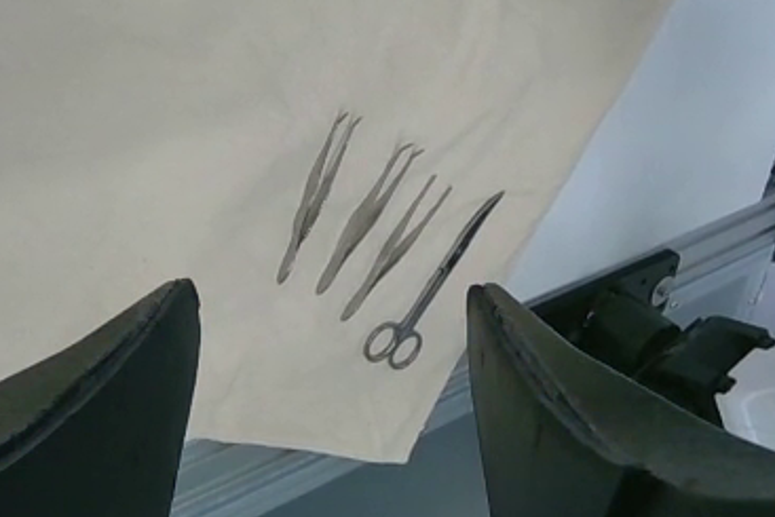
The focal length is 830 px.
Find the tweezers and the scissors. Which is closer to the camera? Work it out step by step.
Tweezers: pixel (370, 212), depth ~ 47.0 cm
Scissors: pixel (393, 345), depth ~ 53.7 cm
Depths: 47.0 < 53.7
Closer to the camera: tweezers
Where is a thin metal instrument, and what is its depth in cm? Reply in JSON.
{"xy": [332, 155], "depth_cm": 43.4}
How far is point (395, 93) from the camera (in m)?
0.441
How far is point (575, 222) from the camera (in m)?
0.607
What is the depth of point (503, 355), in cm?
11.3
